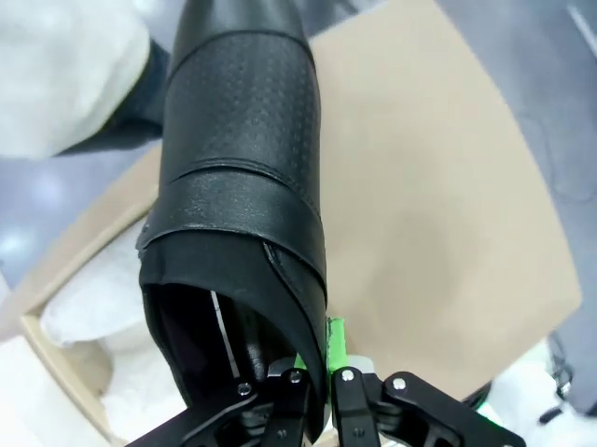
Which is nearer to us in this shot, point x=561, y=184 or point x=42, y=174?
Going with point x=561, y=184.
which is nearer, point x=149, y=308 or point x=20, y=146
Point x=149, y=308 is nearer the lens.
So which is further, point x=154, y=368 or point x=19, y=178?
Point x=19, y=178, by depth.
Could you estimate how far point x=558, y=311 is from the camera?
About 37.8 centimetres.
